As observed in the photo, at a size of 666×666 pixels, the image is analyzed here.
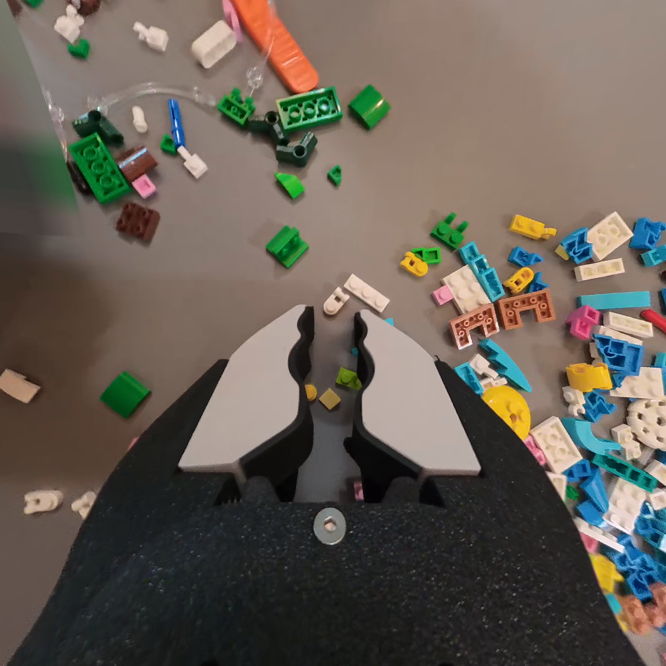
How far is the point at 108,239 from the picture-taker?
0.468 ft

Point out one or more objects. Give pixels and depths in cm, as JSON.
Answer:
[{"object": "yellow tile", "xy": [329, 398], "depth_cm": 14.0}, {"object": "brown plate", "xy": [137, 220], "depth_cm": 14.1}, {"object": "white plate", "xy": [366, 297], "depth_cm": 14.4}, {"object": "tan tile", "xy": [18, 385], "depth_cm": 13.2}]

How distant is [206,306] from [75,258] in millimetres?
70

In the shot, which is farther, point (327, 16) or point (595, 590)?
point (327, 16)

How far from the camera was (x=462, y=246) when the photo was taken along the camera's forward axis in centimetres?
14.7

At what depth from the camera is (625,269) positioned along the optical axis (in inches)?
6.06

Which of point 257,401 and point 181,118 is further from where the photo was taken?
point 181,118

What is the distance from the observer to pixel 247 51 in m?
0.150

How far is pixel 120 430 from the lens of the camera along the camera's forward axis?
0.454 ft

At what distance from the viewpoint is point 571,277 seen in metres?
0.153

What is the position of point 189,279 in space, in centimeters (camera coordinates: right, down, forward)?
(-7.4, -2.8, 14.4)

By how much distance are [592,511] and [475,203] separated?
171 millimetres

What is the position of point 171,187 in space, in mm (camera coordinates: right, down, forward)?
(-84, -76, 145)

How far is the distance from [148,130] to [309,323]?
0.134 meters

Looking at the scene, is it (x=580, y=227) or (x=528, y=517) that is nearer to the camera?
(x=528, y=517)

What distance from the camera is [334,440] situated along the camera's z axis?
0.143 meters

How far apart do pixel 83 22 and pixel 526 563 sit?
0.276 meters

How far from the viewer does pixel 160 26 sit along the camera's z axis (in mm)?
149
